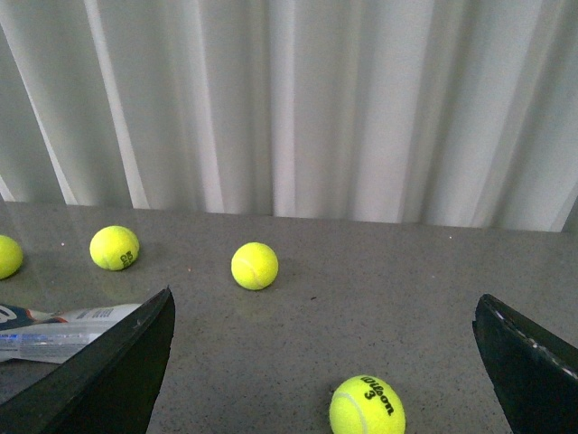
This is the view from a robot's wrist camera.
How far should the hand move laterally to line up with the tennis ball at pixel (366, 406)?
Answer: 5.8 cm right
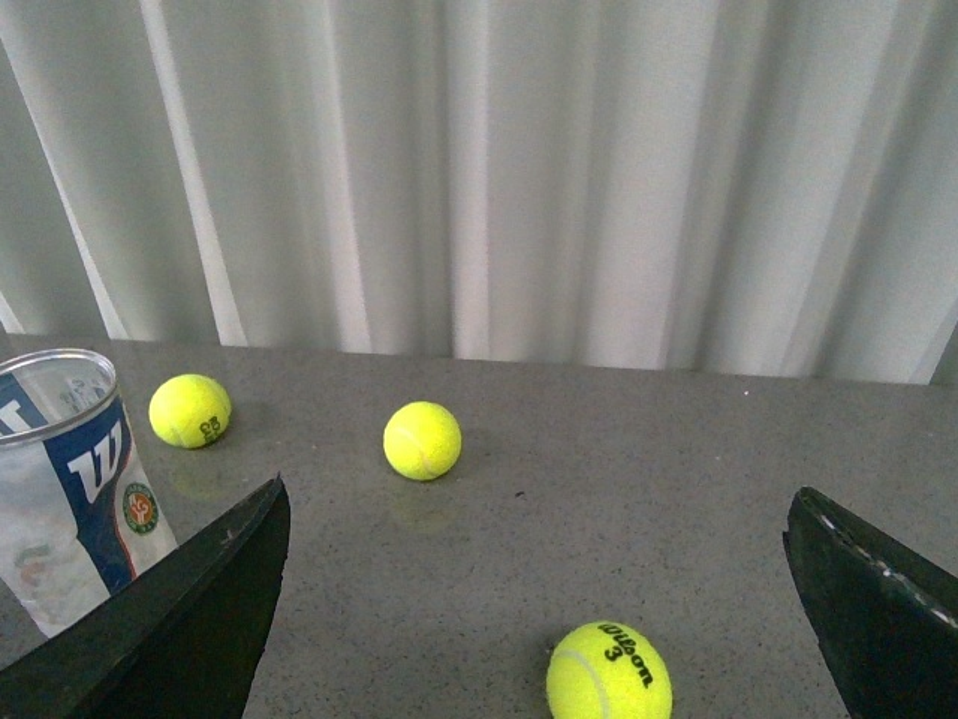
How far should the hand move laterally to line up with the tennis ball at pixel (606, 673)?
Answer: 5.8 cm right
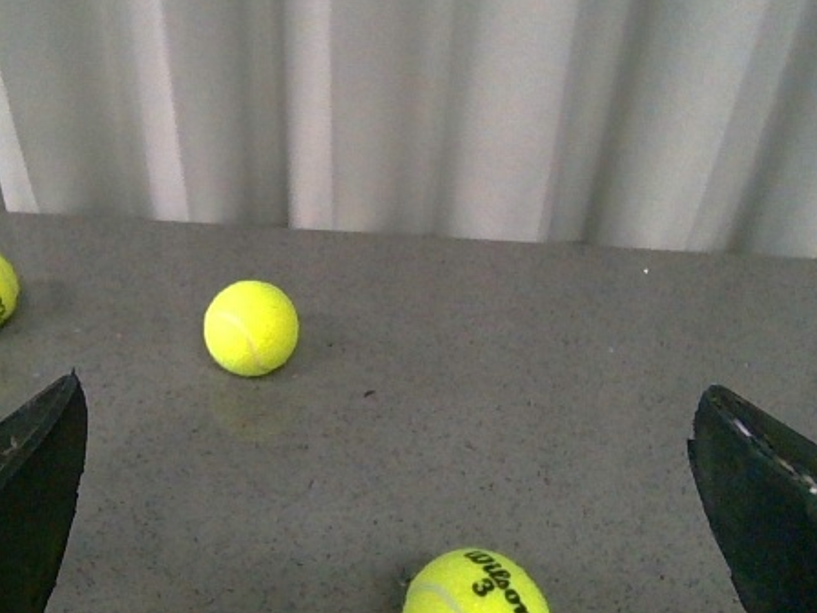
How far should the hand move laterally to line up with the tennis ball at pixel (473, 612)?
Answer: 5.8 cm right
